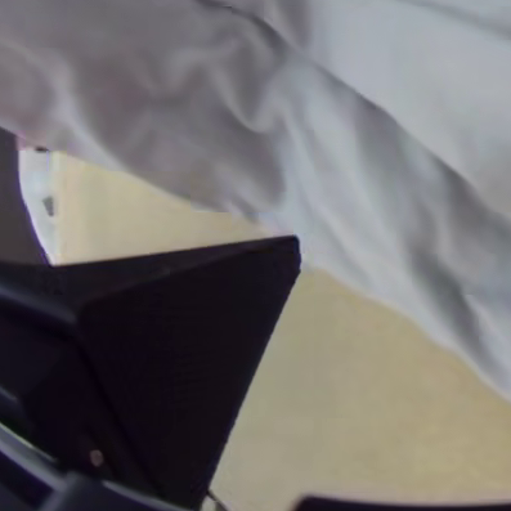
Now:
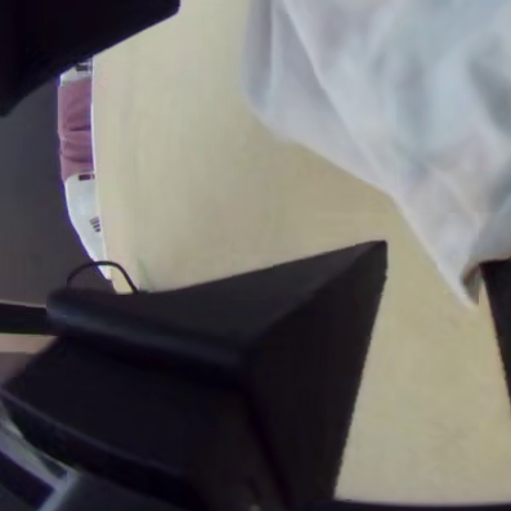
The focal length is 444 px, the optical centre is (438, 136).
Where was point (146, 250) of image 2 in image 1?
hidden
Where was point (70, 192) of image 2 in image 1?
[23, 162]
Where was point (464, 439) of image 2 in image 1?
out of view
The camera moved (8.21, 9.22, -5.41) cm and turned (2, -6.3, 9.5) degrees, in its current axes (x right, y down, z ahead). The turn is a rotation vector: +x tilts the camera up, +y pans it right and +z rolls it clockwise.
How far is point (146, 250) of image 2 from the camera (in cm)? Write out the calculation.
In image 1: hidden, so can't triangulate
Depth by eye ≈ 44.7 cm
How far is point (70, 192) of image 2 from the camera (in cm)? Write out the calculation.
In image 1: (23, 162)
Lens distortion: too large to triangulate
Depth by eye ≈ 80.2 cm
